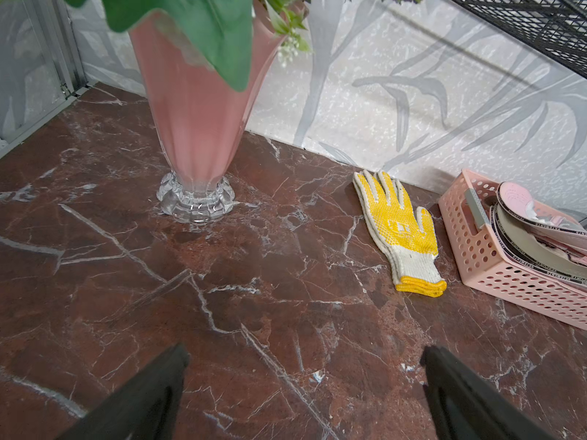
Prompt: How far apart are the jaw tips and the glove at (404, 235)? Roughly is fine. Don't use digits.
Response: Thirty-five centimetres.

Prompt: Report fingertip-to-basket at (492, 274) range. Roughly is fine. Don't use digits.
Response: Thirty-nine centimetres.

